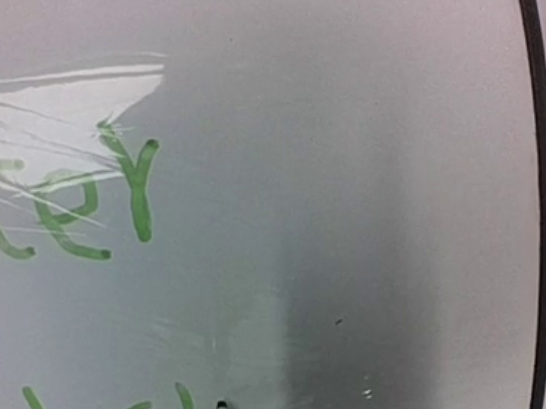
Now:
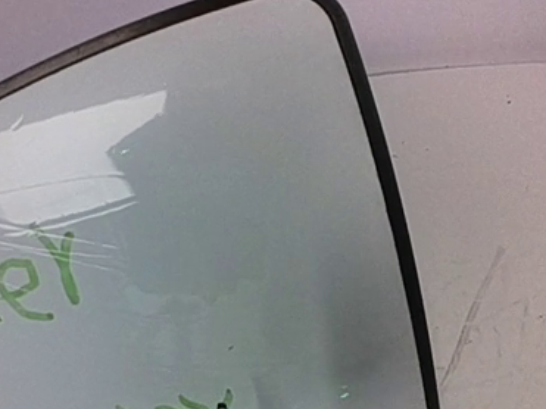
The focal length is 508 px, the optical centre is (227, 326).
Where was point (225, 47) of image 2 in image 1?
out of view
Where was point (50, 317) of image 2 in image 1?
[106, 255]
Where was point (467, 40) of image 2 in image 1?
hidden
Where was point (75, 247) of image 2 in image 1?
[157, 162]
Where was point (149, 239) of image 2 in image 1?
[254, 159]
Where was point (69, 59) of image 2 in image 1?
out of view
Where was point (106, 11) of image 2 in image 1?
out of view
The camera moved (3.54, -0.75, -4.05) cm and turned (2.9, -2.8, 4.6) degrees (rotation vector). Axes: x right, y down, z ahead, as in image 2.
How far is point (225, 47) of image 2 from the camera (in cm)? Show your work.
In image 1: out of view, so can't triangulate
Depth by eye ≈ 14.3 cm
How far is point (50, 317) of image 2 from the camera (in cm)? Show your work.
In image 1: (106, 255)
Lens distortion: too large to triangulate
Depth by eye ≈ 17.1 cm
